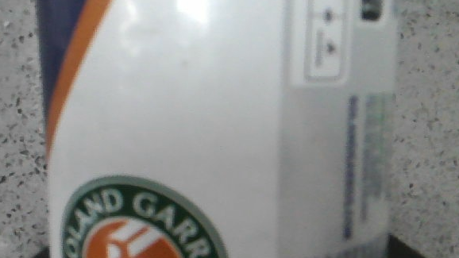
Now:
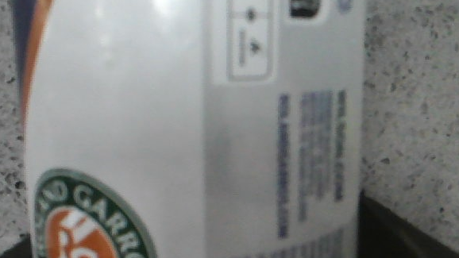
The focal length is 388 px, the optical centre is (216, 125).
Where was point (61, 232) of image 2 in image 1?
moved
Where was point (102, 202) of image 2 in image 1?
moved
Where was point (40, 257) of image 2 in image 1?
on the gripper
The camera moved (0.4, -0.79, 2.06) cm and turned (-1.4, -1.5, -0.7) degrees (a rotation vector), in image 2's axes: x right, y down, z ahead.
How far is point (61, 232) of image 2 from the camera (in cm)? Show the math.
Match in image 1: it moved, so can't triangulate
Depth ≈ 7.0 cm
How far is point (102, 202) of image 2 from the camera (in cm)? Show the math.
Match in image 1: it moved, so can't triangulate
Depth ≈ 6.6 cm
